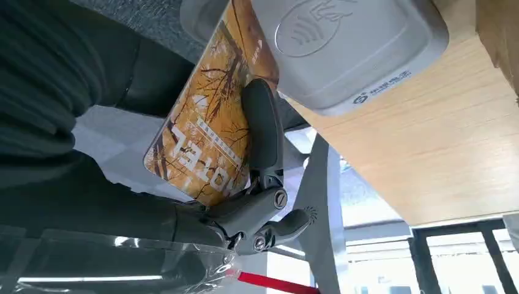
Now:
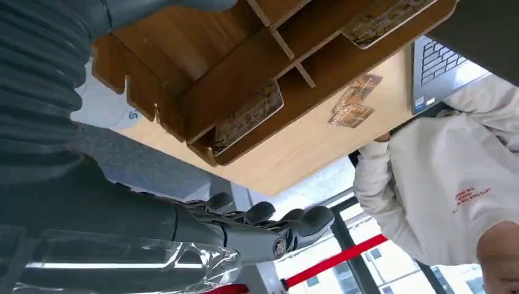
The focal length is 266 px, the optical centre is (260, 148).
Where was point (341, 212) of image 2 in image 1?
[430, 237]
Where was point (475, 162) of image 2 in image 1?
out of view
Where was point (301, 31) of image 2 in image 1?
out of view
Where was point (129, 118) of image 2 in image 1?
[351, 99]
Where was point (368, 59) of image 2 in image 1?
out of view
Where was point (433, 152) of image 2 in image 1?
out of view
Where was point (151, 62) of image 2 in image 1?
out of view
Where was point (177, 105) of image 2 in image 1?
out of view
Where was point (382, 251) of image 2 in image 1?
out of view
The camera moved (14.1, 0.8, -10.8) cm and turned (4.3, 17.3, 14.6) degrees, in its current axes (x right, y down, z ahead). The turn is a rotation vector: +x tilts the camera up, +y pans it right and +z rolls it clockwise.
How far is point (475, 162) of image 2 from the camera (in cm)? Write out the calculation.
Same point in image 1: out of view, so can't triangulate
Estimated depth ≈ 82.8 cm
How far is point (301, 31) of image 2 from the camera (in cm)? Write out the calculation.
Same point in image 1: out of view, so can't triangulate
Estimated depth ≈ 18.2 cm
